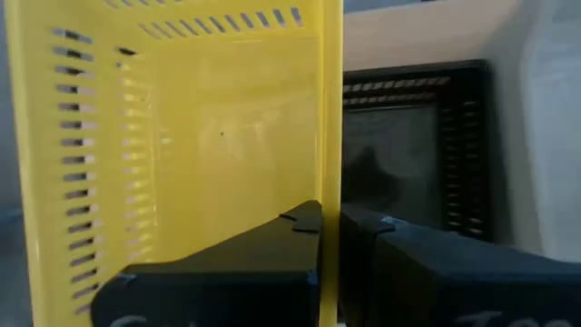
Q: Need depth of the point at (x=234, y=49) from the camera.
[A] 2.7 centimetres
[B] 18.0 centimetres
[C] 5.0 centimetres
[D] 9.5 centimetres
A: [B]
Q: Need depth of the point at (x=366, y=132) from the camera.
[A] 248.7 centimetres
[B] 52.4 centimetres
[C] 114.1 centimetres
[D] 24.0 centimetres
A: [D]
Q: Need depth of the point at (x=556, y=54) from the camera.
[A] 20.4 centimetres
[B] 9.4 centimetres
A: [A]
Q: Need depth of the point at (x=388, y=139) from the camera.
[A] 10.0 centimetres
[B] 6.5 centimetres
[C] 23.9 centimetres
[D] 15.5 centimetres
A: [C]
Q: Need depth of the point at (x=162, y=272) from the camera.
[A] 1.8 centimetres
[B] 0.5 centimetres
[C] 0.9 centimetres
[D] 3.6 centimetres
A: [D]
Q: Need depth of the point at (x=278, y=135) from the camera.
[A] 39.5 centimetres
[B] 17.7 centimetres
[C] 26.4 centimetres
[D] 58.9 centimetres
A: [B]
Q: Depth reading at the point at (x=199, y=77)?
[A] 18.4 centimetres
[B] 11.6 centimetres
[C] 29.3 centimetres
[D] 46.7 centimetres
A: [A]
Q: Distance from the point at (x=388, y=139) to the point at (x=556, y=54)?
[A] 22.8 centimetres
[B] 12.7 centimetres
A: [B]
